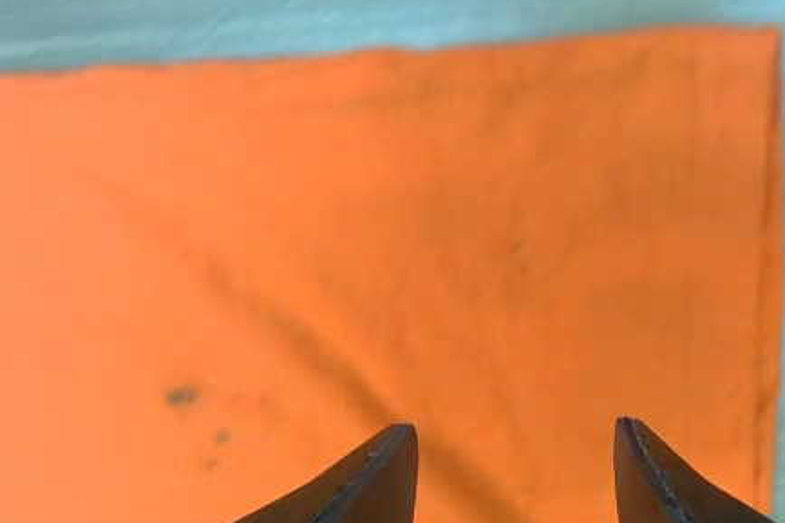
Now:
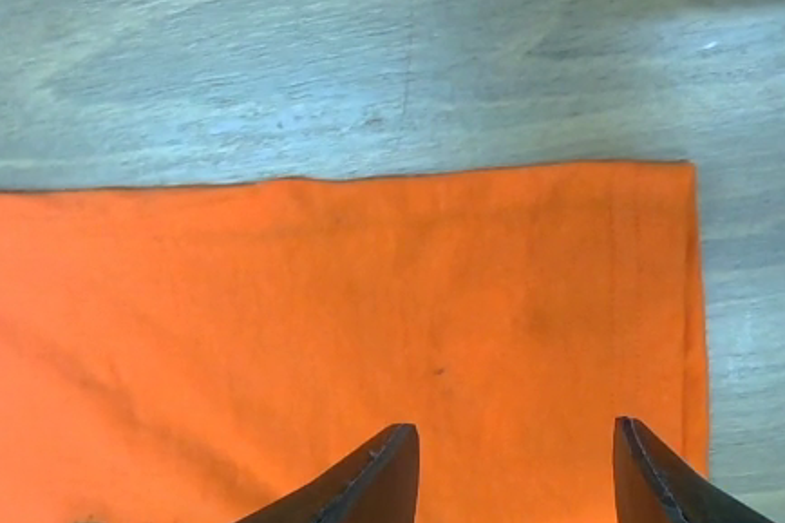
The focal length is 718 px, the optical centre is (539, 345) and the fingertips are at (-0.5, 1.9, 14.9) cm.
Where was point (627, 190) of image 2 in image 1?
[712, 58]
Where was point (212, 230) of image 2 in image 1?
[308, 100]
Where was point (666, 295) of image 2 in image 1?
[746, 169]
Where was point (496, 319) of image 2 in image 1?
[575, 192]
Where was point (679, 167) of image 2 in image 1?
[765, 33]
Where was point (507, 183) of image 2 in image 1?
[592, 50]
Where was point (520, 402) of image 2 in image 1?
[594, 279]
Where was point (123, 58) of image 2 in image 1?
out of view
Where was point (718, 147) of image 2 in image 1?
out of view
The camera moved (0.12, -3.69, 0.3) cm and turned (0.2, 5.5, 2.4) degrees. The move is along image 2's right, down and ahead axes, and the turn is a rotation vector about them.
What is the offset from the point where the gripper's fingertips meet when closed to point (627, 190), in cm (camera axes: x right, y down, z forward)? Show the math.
Match in image 1: (712, 58)
Lens distortion: small
Without the rotation = (712, 58) rotated by (-0.2, -5.5, -2.4) degrees = (629, 60)
Disparity in y = 60 − 190 = -130 px
Pixels from centre = 60 − 345 = -285 px
Depth = (focal length × move down − pixels from centre × move ahead) ÷ disparity = (718 × (-3.69) − (-285) × 0.3) ÷ (-130) = (-2649.42 − (-85.5)) ÷ (-130) = -2563.92 ÷ (-130) = 19.7 cm
Right of the camera = (x − centre x) × depth ÷ focal length = (627 − 539) × 19.7 ÷ 718 = 2.4 cm
Down from the camera = (y − centre y) × depth ÷ focal length = (190 − 345) × 19.7 ÷ 718 = -4.3 cm
Offset = (right, down, depth) − fingertips = (2.4, -4.3, 19.7) − (-0.5, 1.9, 14.9) = (2.9, -6.2, 4.8) cm
If I closed now, would that point be between the fingertips? no
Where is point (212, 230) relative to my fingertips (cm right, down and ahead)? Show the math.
Match in image 1: (308, 100)
Lens distortion: small
Without the rotation = (308, 100) rotated by (-0.2, -5.5, -2.4) degrees = (219, 105)
Disparity in y = 105 − 230 = -125 px
Pixels from centre = 105 − 345 = -240 px
Depth = (focal length × move down − pixels from centre × move ahead) ÷ disparity = (718 × (-3.69) − (-240) × 0.3) ÷ (-125) = (-2649.42 − (-72)) ÷ (-125) = -2577.42 ÷ (-125) = 20.6 cm
Right of the camera = (x − centre x) × depth ÷ focal length = (212 − 539) × 20.6 ÷ 718 = -9.4 cm
Down from the camera = (y − centre y) × depth ÷ focal length = (230 − 345) × 20.6 ÷ 718 = -3.3 cm
Offset = (right, down, depth) − fingertips = (-9.4, -3.3, 20.6) − (-0.5, 1.9, 14.9) = (-8.9, -5.2, 5.7) cm
If I closed now, would that point be between the fingertips? no
